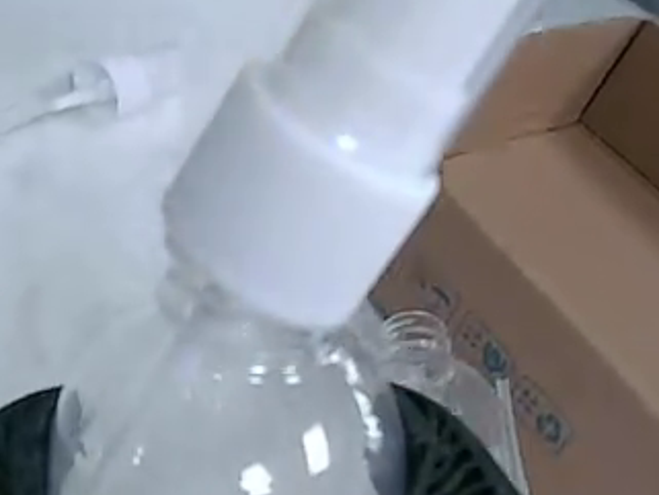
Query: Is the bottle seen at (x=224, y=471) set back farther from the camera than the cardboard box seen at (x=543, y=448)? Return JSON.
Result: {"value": false}
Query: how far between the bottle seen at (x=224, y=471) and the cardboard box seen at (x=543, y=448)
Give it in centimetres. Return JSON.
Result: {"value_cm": 17}
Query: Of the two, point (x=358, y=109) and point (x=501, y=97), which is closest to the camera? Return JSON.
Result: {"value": "point (x=358, y=109)"}
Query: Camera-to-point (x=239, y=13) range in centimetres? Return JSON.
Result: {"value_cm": 39}
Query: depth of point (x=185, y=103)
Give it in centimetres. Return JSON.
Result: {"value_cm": 34}
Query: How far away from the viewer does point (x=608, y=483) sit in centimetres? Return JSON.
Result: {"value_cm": 24}
